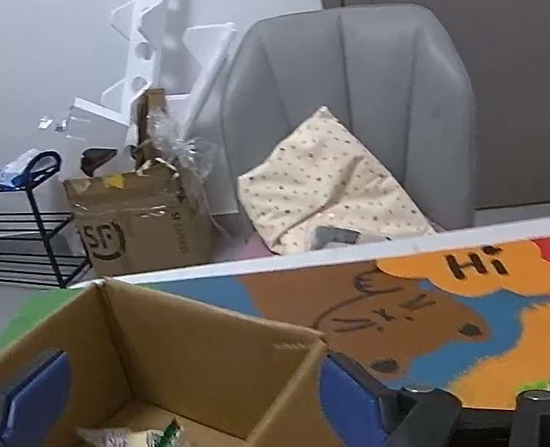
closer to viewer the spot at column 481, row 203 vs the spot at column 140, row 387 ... the spot at column 140, row 387
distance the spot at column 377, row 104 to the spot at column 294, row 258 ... 59.4 centimeters
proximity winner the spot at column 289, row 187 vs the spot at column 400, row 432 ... the spot at column 400, row 432
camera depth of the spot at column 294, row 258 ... 53.2 centimeters
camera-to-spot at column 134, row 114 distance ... 172.4 centimeters
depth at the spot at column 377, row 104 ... 103.5 centimeters
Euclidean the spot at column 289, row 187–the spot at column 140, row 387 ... 68.6 centimeters
